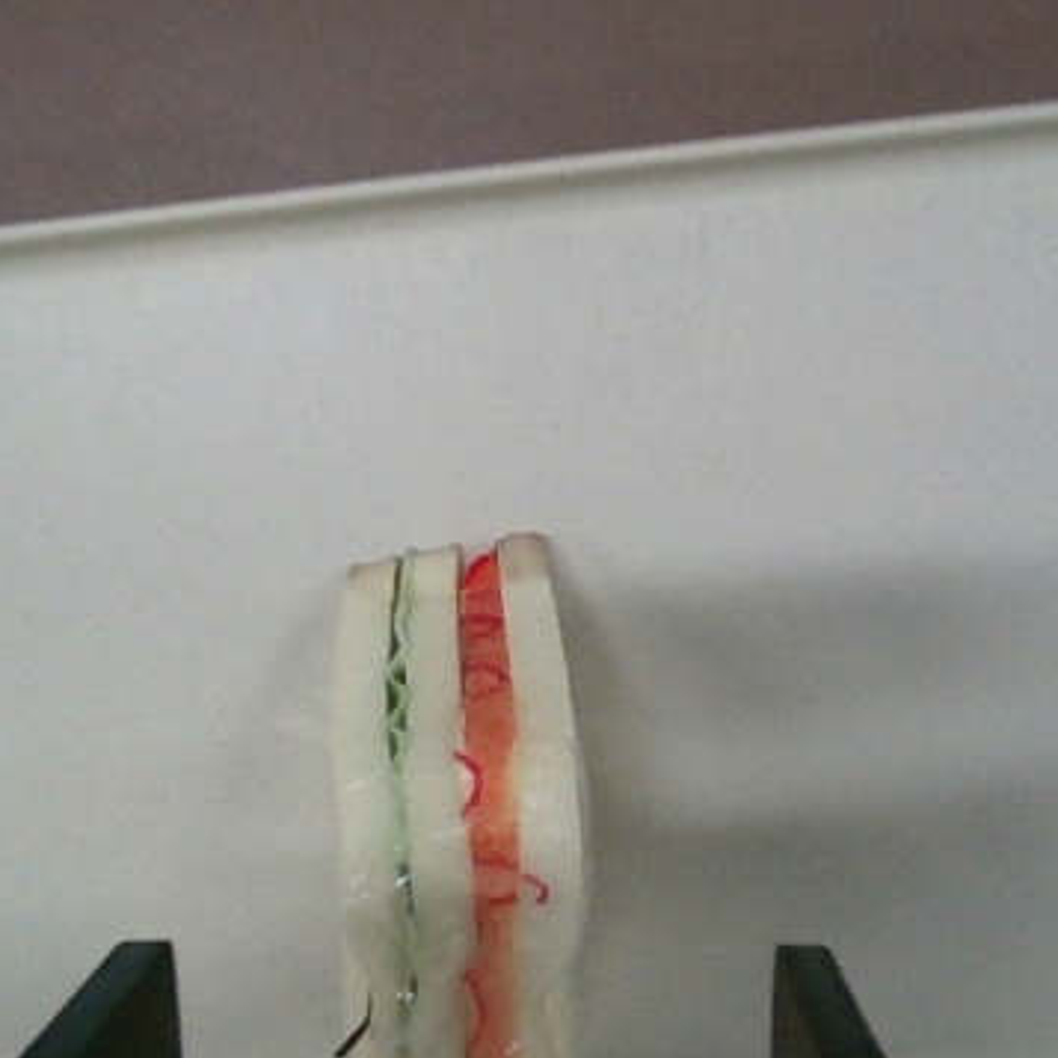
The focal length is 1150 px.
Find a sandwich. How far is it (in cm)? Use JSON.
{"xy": [460, 887], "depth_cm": 21.1}
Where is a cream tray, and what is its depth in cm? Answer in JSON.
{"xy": [973, 502], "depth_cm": 27.1}
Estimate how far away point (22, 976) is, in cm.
28.6
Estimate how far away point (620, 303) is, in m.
0.262
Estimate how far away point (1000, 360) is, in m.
0.266
